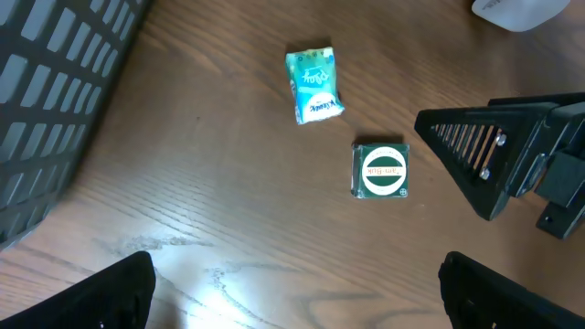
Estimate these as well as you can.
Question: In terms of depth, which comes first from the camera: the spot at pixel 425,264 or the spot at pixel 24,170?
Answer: spot at pixel 24,170

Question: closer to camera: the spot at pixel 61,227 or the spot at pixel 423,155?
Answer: spot at pixel 61,227

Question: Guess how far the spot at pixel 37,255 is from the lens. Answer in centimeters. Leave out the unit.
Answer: 30.9

